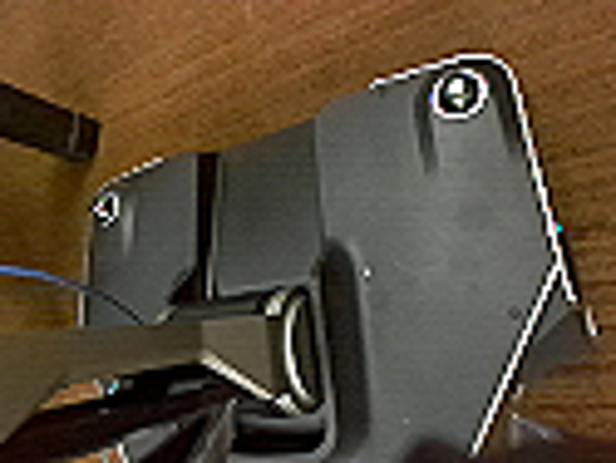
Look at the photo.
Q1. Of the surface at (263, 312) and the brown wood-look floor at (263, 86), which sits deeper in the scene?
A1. the brown wood-look floor at (263, 86)

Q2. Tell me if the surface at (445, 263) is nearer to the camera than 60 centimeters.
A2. yep

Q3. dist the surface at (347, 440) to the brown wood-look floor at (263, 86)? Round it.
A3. 58 centimeters

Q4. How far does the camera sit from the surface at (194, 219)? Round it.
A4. 61 centimeters

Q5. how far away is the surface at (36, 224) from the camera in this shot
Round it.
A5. 99 centimeters

